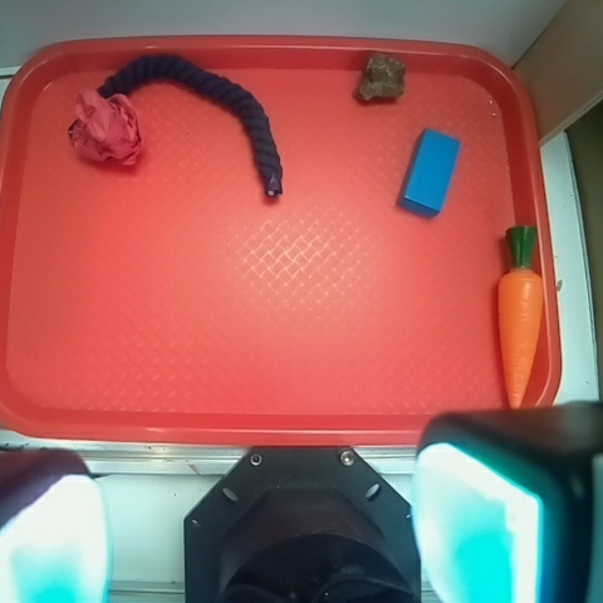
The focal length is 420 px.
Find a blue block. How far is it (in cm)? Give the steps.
Position in the image: (431, 171)
Edges: (418, 213), (442, 134)
Apparent span = sqrt((442 - 418)^2 + (213 - 134)^2) = 83 px
Physical span ≈ 6.6 cm
Depth = focal length * physical span / apparent span = 420 * 6.6 / 83 = 33.4 cm
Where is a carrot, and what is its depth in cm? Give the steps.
Position in the image: (520, 314)
Edges: (498, 315), (542, 315)
Apparent span = 542 - 498 = 44 px
Physical span ≈ 3.0 cm
Depth = focal length * physical span / apparent span = 420 * 3.0 / 44 = 28.6 cm
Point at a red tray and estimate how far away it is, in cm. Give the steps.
Position in the image: (260, 314)
Edges: (266, 37), (266, 444)
Apparent span = 444 - 37 = 407 px
Physical span ≈ 31.6 cm
Depth = focal length * physical span / apparent span = 420 * 31.6 / 407 = 32.6 cm
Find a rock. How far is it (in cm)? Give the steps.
Position in the image: (382, 77)
Edges: (380, 53), (380, 101)
Apparent span = 101 - 53 = 48 px
Physical span ≈ 3.6 cm
Depth = focal length * physical span / apparent span = 420 * 3.6 / 48 = 31.5 cm
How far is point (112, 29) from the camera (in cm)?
31.9
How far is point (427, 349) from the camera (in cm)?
30.8
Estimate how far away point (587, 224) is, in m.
0.317
